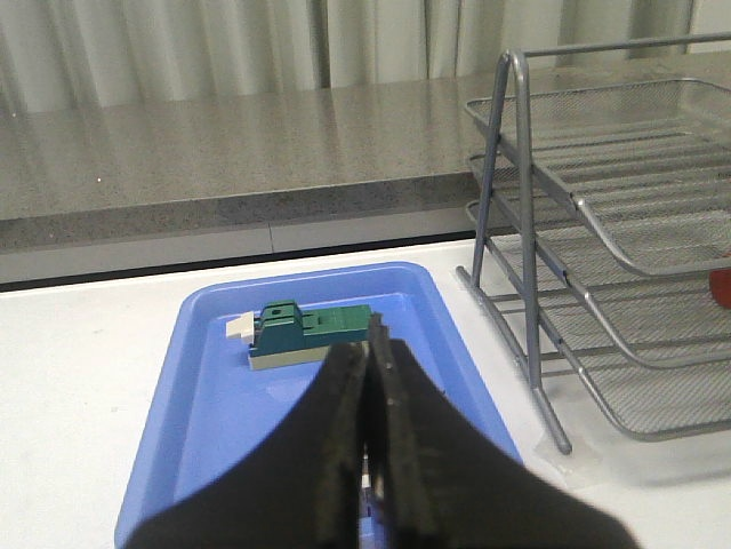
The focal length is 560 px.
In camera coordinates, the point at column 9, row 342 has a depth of 59.4 centimeters.
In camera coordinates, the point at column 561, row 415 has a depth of 45.0 centimeters.
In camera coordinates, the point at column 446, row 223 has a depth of 71.5 centimeters.
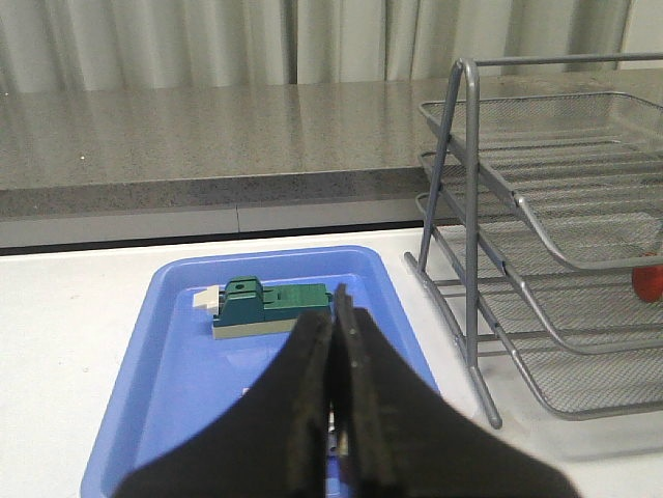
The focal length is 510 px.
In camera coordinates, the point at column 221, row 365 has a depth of 48.0 centimeters.
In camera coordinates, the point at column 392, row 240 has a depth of 69.6 centimeters.
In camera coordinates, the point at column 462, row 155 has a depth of 45.6 centimeters.
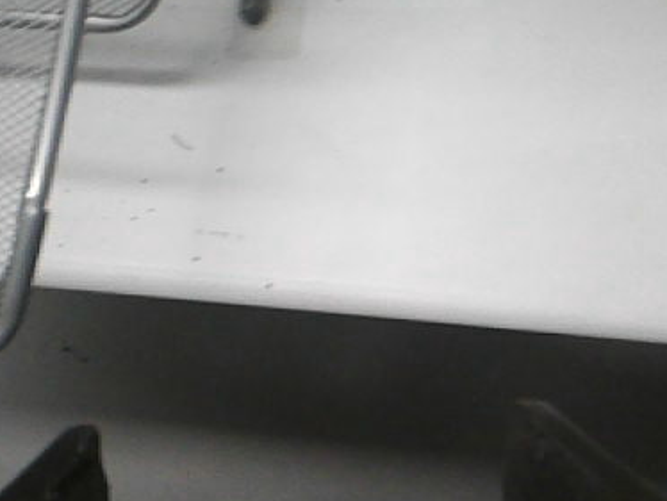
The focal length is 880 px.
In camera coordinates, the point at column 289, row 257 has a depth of 34.5 centimeters.
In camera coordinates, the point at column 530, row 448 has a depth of 10.1 centimeters.
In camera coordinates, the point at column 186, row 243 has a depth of 35.1 centimeters.
